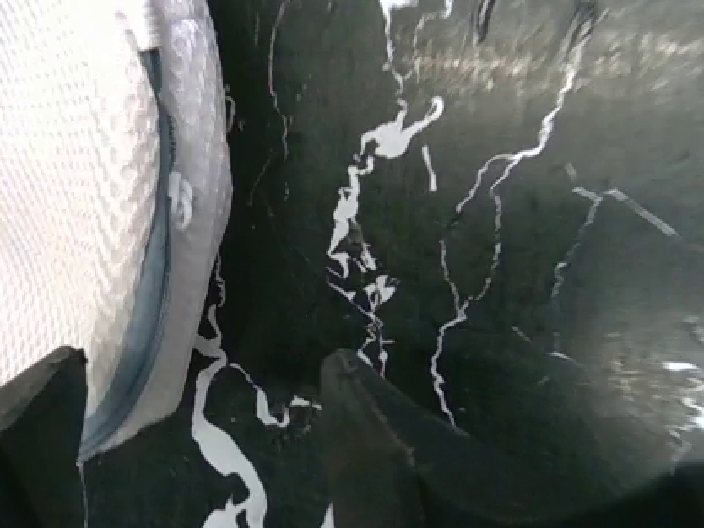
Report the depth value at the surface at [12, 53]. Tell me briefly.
Somewhere near 17.5cm.

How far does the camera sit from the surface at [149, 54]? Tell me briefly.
Close to 14.1cm.

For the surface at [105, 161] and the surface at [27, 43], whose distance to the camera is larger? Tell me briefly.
My answer is the surface at [27, 43].

